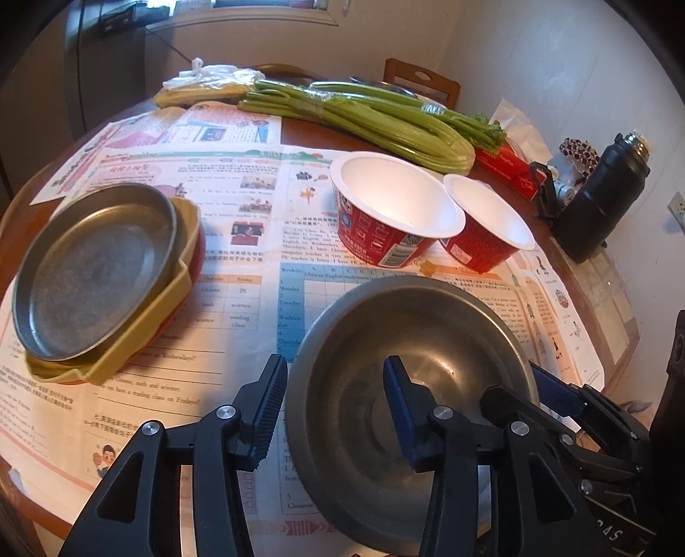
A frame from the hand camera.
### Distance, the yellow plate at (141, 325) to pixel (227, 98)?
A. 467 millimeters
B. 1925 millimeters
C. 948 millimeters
A.

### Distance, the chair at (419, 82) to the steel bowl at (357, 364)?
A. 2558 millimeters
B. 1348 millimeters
B.

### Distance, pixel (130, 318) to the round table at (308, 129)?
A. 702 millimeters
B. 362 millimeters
B.

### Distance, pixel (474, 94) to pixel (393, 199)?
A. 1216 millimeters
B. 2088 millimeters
A.

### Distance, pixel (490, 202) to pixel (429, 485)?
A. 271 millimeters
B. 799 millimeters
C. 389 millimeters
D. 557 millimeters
A.

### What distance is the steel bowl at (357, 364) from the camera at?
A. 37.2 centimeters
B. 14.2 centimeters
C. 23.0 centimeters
B.

